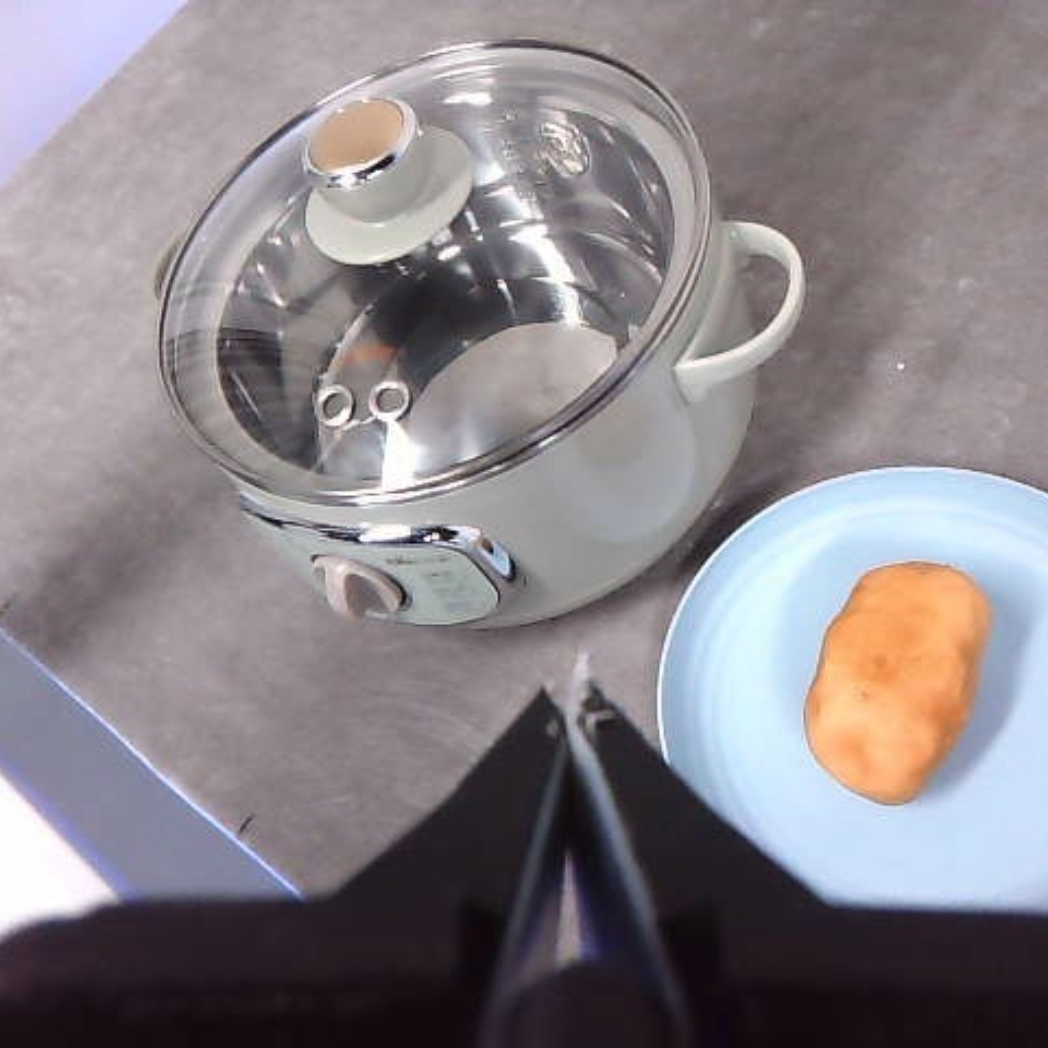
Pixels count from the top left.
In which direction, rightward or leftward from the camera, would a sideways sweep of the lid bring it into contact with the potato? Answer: rightward
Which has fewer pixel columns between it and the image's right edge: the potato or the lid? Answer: the potato
